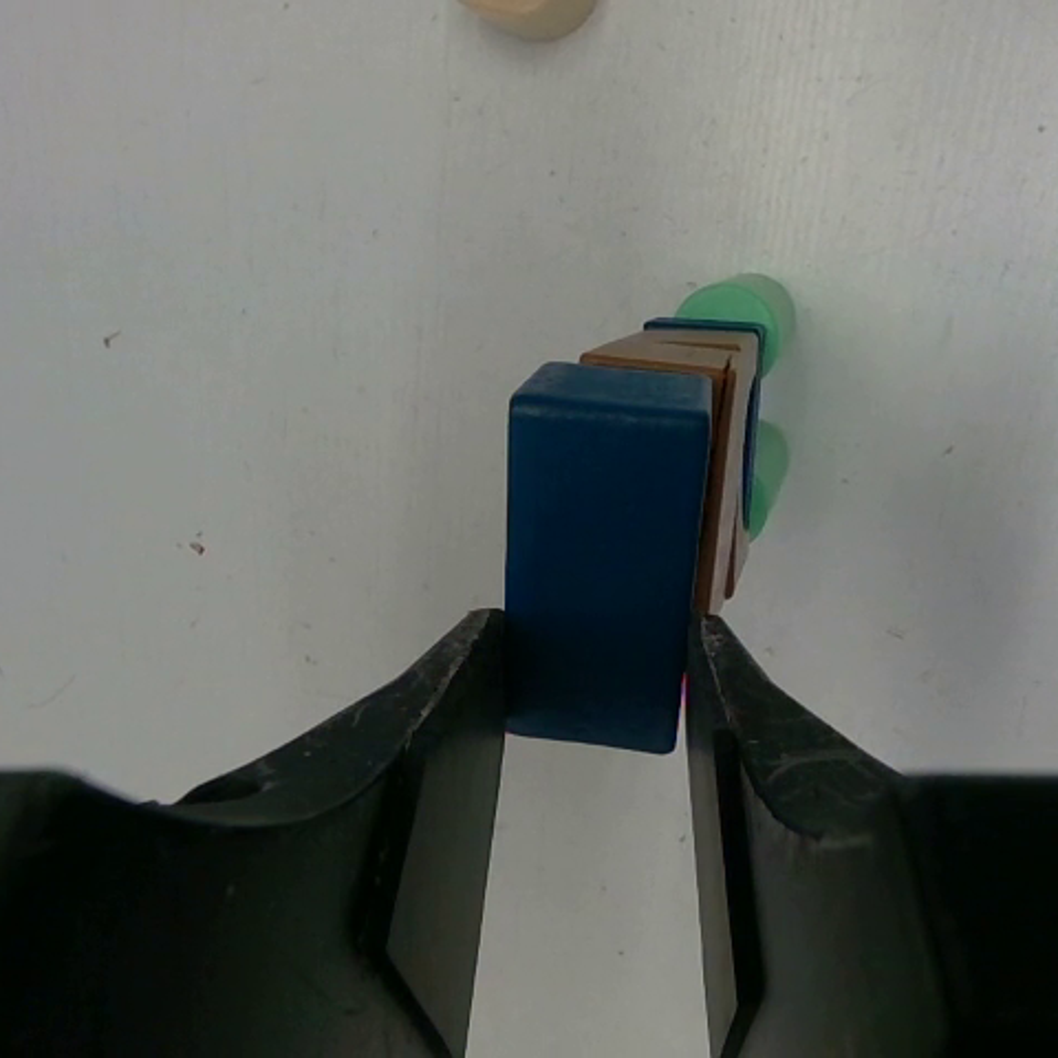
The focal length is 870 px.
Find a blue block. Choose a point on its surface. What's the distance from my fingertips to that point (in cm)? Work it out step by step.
Where the fingertips would meet: at (598, 635), depth ≈ 14.9 cm
Blue block: at (600, 552), depth ≈ 13.4 cm
Forward = object depth - fingertip depth = 13.4 - 14.9 = -1.5 cm
Right of the fingertips ≈ 0.1 cm
Down from the fingertips ≈ -1.4 cm
Distance = √(forward² + right² + down²) = √((-1.5)² + 0.1² + (-1.4)²) = 2.1 cm
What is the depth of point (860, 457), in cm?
28.9
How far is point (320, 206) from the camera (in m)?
0.31
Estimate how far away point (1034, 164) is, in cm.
24.9
